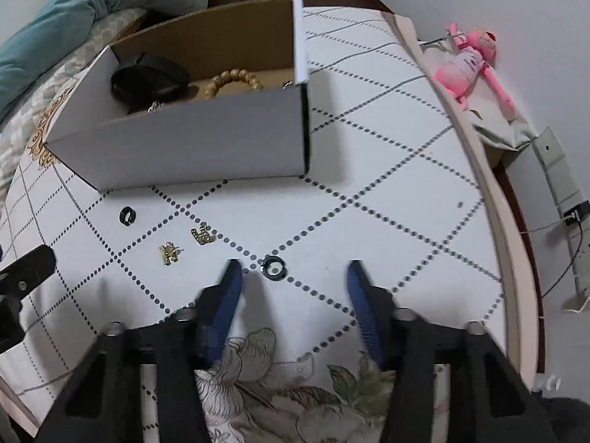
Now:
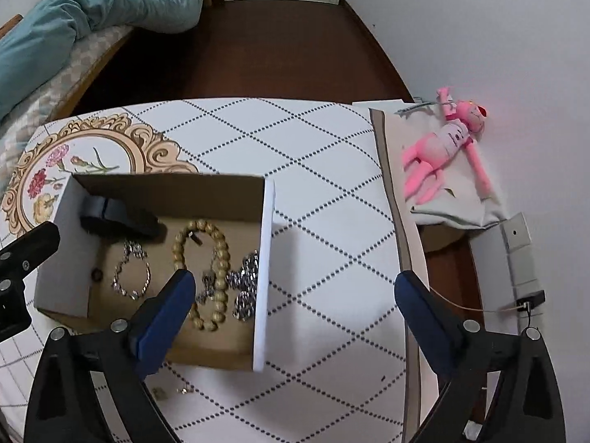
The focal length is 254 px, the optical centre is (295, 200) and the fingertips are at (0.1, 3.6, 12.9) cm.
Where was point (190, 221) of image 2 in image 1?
[222, 73]
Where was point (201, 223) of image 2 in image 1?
[234, 71]
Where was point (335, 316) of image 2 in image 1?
[385, 134]
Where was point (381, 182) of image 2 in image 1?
[401, 46]
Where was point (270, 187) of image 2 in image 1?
[298, 6]
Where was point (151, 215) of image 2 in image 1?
[183, 68]
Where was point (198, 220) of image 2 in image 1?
[231, 70]
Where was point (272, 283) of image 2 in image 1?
[311, 108]
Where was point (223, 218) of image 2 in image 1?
[255, 69]
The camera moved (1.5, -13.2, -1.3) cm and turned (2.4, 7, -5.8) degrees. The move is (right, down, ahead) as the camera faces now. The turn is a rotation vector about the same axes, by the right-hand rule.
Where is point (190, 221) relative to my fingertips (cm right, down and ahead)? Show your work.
Same point in image 1: (222, 73)
Lens distortion: too large to triangulate
Depth by eye: about 21.1 cm
Right of the camera: about -9.3 cm
Down from the camera: about 1.8 cm
Offset = (right, down, depth) - fingertips = (-9.3, 1.8, 21.1) - (0.1, 3.6, 12.9) = (-9.4, -1.8, 8.2) cm
Between the fingers? no
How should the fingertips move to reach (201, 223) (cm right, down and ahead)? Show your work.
Same point in image 1: (234, 71)
Lens distortion: too large to triangulate
Depth by eye: about 20.8 cm
Right of the camera: about -8.1 cm
Down from the camera: about 2.0 cm
Offset = (right, down, depth) - fingertips = (-8.1, 2.0, 20.8) - (0.1, 3.6, 12.9) = (-8.2, -1.6, 7.9) cm
Between the fingers? no
